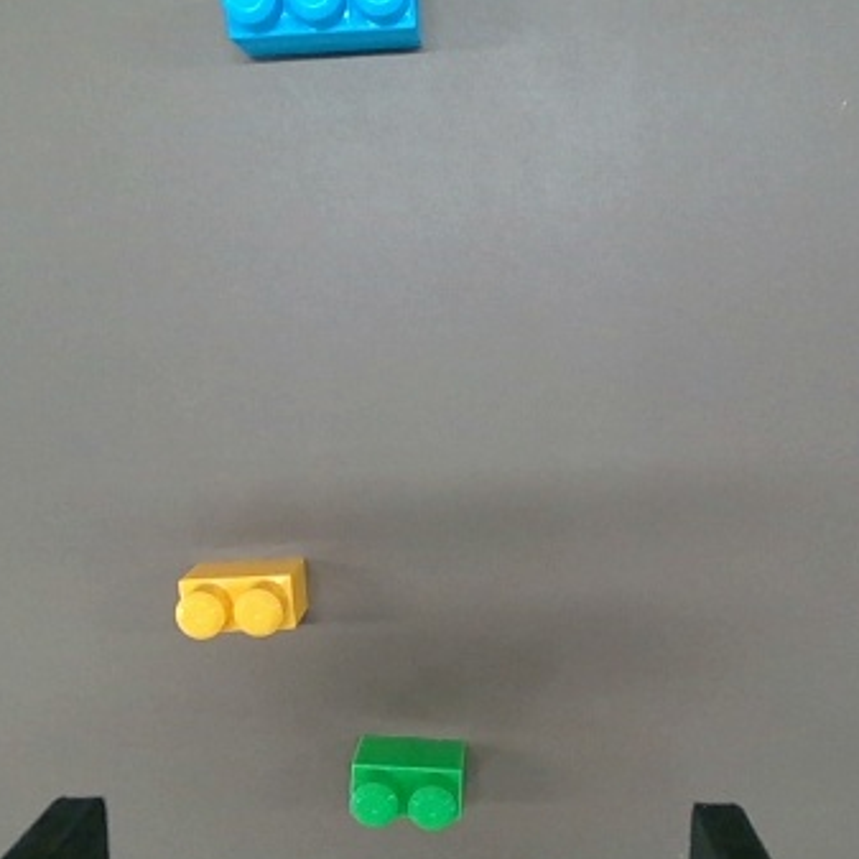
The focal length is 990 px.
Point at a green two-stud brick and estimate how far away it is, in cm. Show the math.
Pixel: (411, 778)
Opposite edges: (353, 779), (463, 786)
Size in the image = √((463 − 353)² + (786 − 779)²) = 110 px
True size ≈ 6.1 cm
Distance = focal length × true size / size in the image = 990 × 6.1 / 110 = 54.9 cm
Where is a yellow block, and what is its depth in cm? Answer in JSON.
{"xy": [230, 595], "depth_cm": 53.6}
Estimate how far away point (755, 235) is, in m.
0.535
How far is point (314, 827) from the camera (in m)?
0.602
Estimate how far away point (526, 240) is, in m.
0.540
